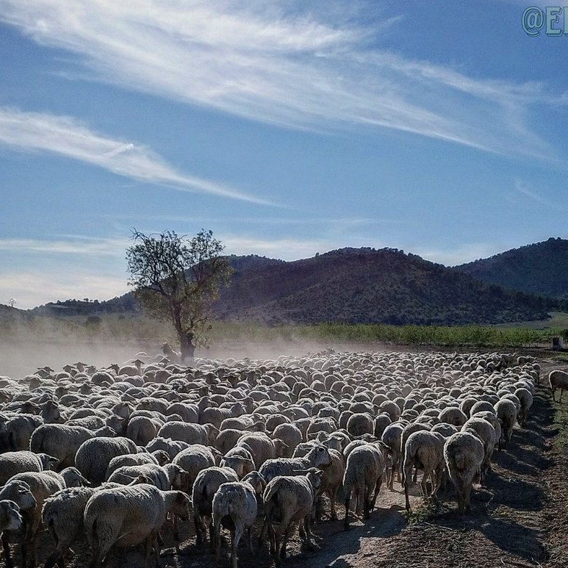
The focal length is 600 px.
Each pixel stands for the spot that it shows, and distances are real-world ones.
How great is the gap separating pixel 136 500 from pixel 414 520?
5.73m

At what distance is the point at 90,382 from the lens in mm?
24182

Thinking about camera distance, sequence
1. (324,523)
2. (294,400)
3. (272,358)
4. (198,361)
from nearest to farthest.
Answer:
1. (324,523)
2. (294,400)
3. (198,361)
4. (272,358)

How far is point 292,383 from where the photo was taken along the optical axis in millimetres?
26565

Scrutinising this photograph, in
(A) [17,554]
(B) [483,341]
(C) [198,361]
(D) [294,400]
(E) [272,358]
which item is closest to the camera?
(A) [17,554]

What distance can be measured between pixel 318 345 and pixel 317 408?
48.5m

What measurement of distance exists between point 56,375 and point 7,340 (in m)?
32.9

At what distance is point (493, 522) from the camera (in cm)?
1188

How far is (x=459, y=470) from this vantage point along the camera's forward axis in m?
12.5

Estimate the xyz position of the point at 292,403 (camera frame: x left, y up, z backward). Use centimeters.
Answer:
(-32, -429, -2181)

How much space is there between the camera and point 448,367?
1515 inches

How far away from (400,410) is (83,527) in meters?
12.1

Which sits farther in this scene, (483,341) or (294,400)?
(483,341)

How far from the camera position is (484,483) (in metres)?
15.3

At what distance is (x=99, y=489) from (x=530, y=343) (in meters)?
65.4

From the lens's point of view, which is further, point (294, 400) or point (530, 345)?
point (530, 345)

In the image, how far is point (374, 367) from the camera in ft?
113

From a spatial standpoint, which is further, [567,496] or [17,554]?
[567,496]

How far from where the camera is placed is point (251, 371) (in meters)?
30.3

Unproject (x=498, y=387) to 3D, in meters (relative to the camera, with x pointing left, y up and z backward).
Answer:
(-9.12, -4.42, -25.21)

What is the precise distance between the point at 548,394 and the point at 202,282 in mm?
25434

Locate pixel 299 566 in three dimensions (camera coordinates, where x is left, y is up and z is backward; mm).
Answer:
(-283, -4935, -10622)

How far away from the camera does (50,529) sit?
359 inches
